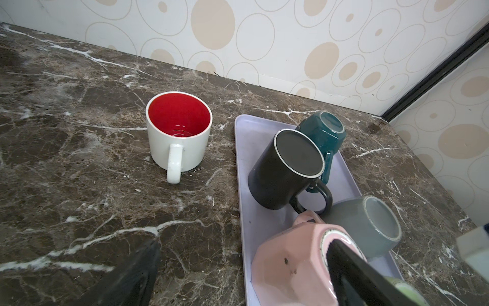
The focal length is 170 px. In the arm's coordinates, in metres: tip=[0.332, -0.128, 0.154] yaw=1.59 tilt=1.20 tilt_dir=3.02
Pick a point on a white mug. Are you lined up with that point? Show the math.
White mug: pixel (177, 138)
Spot straight below the gripper: (198, 284)
Gap right in the picture ≈ -0.058 m
Gap up in the picture ≈ 0.125 m
Picture right, in the arm's axes = (cos(yaw), sin(yaw)) = (cos(1.59), sin(1.59)) = (-0.019, 1.000)
Picture up, in the arm's axes = (-sin(yaw), cos(yaw)) = (-1.000, -0.019)
Move = gap right × picture right + gap up × picture up = -0.058 × (-0.019, 1.000) + 0.125 × (-1.000, -0.019) = (-0.124, -0.060) m
Goal = tip + move = (0.332, -0.128) + (-0.124, -0.060) = (0.208, -0.188) m
Distance to move = √((-0.124)² + (-0.060)²) = 0.138 m
Lined up (within 0.02 m)? 0.138 ≥ 0.02, so no
